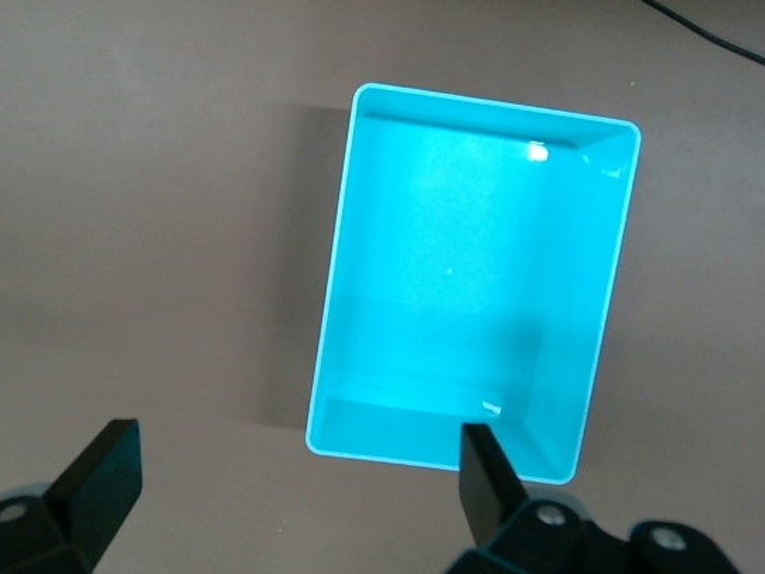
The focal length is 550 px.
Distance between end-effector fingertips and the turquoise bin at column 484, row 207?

17.0 in

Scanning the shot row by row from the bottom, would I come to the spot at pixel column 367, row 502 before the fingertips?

yes

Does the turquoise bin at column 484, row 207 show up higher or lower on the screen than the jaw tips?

higher

